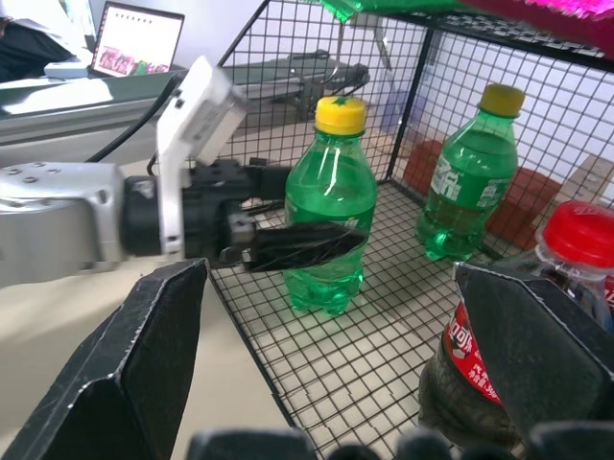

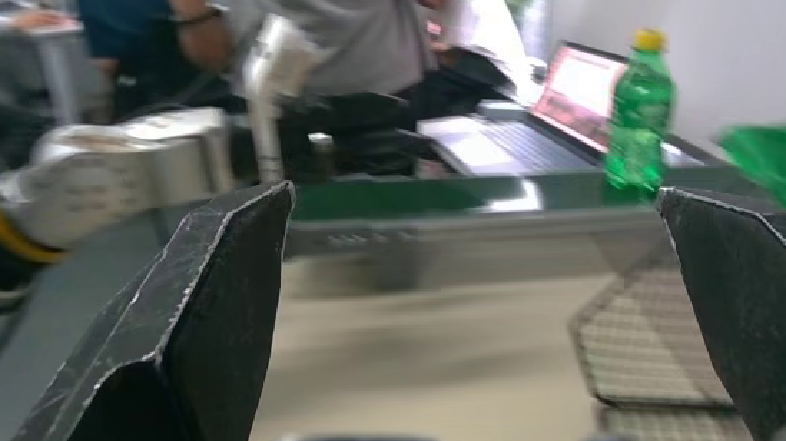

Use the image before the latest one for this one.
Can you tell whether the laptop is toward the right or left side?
Left.
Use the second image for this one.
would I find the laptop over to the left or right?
Right.
